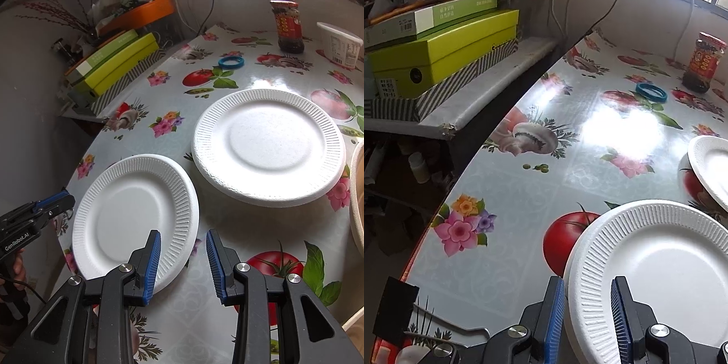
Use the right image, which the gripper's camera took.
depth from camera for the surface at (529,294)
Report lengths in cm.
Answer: 15.9 cm
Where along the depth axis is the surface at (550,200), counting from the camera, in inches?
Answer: 8.5 in
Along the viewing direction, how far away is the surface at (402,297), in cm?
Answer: 15.1 cm
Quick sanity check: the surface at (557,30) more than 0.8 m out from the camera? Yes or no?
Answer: No
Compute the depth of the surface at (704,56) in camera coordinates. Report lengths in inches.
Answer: 15.1 in
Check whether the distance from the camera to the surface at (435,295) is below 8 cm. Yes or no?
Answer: No
